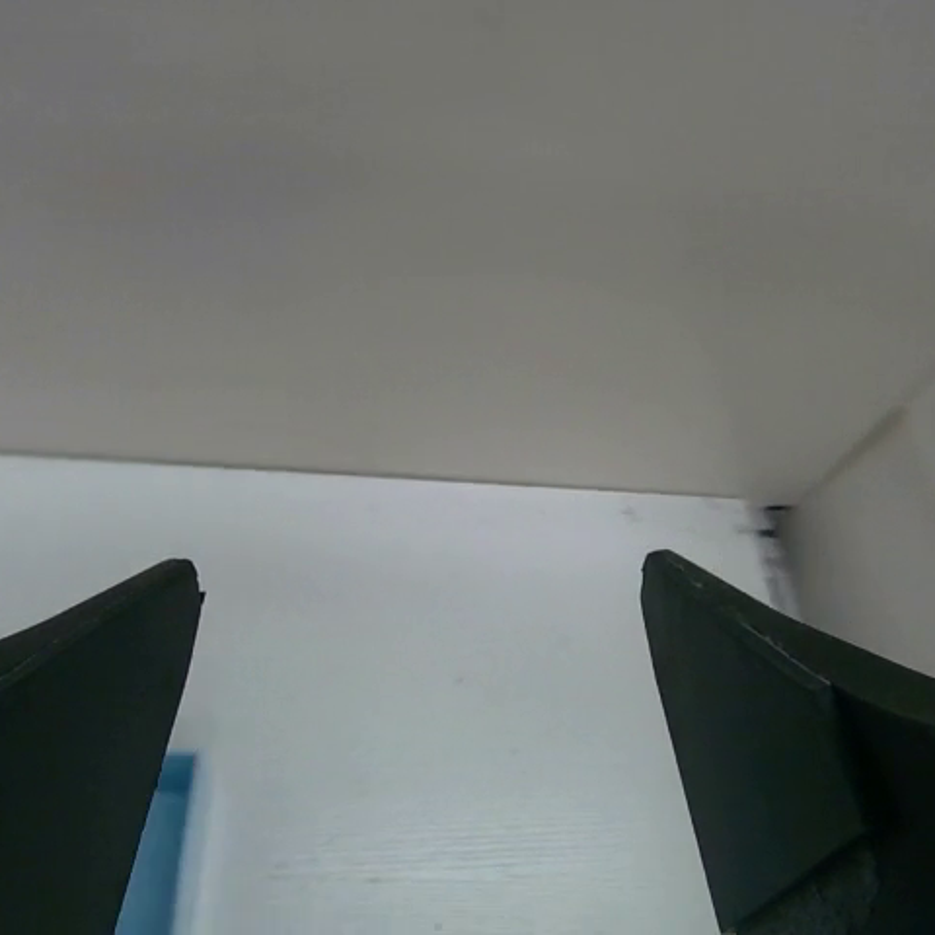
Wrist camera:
Is the light cyan bin at <150, 900> rightward of where the gripper currently is?
A: No
B: Yes
Answer:
A
The light cyan bin at <150, 900> — how far ahead of the fingertips along the approach axis?
Answer:
1.1 cm.
